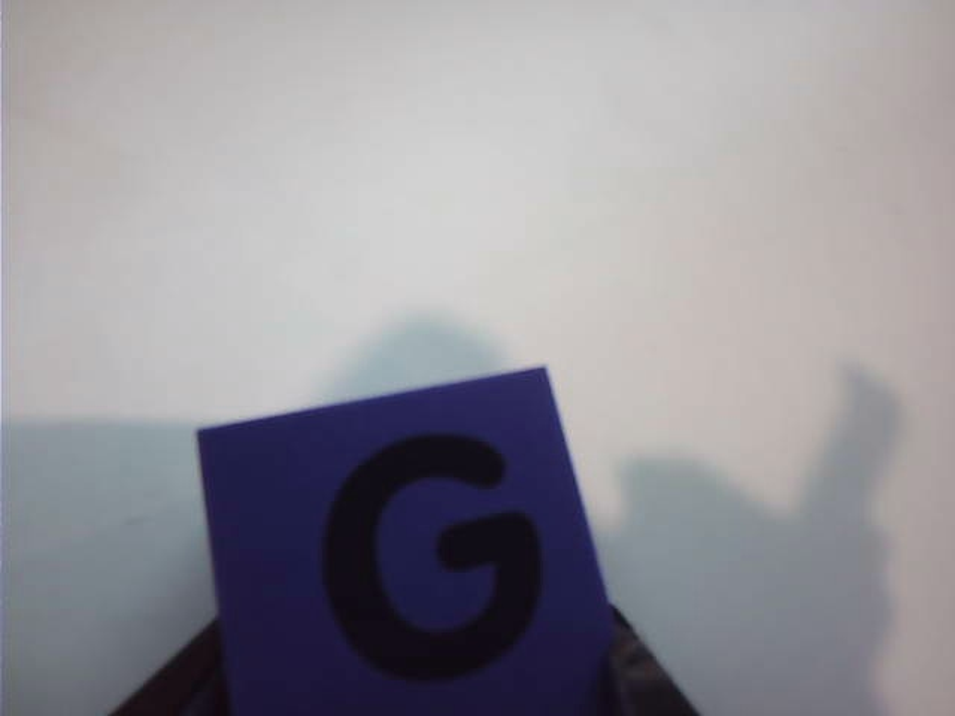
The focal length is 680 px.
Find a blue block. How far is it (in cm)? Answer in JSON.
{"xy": [403, 548], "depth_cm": 9.1}
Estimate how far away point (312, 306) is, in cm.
14.9
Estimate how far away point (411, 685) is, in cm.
8.6
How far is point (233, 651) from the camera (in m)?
0.08
